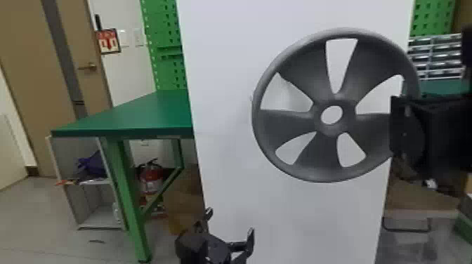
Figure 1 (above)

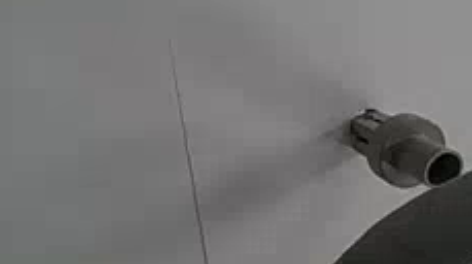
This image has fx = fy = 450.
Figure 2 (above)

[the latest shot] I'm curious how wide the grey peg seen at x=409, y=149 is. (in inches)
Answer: Maybe 2.6 inches.
